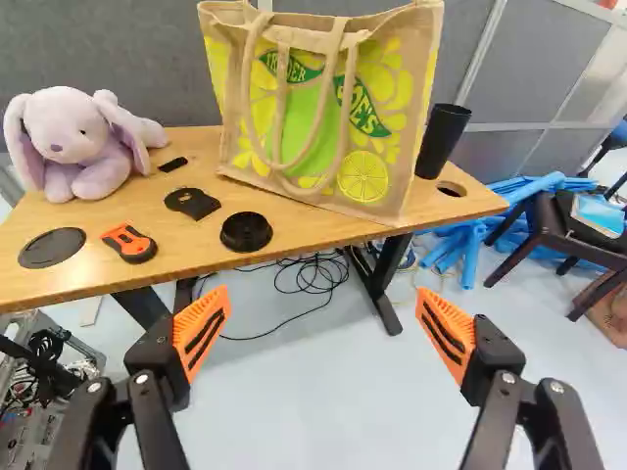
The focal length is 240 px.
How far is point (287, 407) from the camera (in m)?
0.829
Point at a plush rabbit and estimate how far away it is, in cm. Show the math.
Location: (83, 142)
Edge pixels: (83, 91), (89, 200)
Apparent span = sqrt((89 - 83)^2 + (200 - 91)^2) = 109 px
Physical span ≈ 19.1 cm
Depth = focal length * physical span / apparent span = 240 * 19.1 / 109 = 42.1 cm
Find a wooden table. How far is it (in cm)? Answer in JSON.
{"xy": [294, 225], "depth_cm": 45.6}
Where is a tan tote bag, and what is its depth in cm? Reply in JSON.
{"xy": [384, 167], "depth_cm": 43.0}
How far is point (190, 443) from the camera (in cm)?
73.7
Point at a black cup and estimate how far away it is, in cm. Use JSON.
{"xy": [444, 140], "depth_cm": 56.9}
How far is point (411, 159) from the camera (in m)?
0.387
